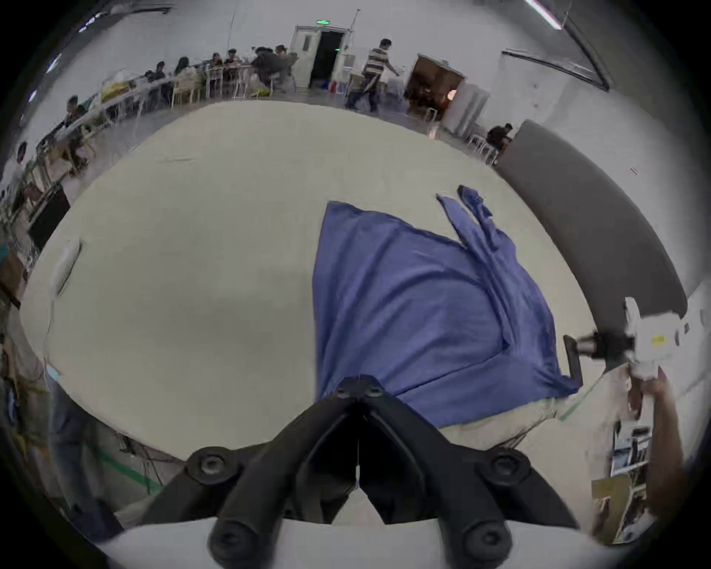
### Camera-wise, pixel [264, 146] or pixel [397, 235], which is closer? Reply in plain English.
Looks like pixel [397, 235].

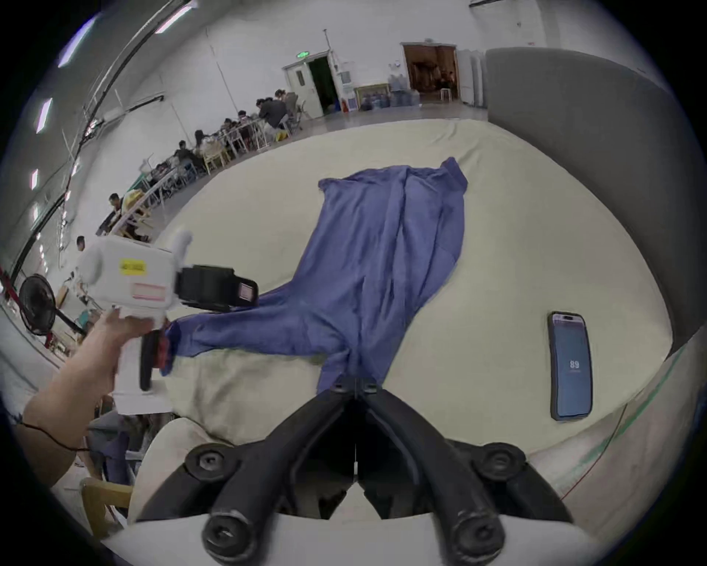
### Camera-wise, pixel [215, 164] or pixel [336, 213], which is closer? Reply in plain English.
Looks like pixel [336, 213].

